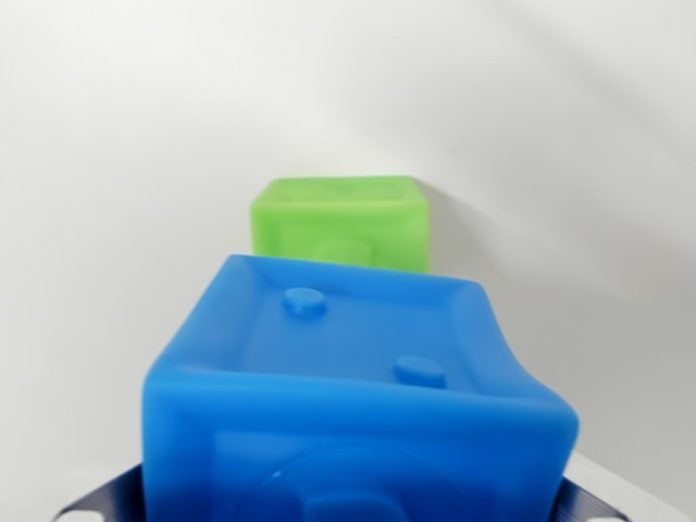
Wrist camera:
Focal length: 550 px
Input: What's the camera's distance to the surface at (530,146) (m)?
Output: Roughly 0.210 m from the viewpoint.
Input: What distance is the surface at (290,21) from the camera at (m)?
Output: 0.198 m or so.
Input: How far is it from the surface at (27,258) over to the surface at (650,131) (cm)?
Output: Best guess: 24.6 cm.
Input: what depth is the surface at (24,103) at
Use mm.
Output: It's about 205 mm away.
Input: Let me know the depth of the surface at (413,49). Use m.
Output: Depth: 0.201 m.
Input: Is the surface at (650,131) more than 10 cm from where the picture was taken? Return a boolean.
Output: true
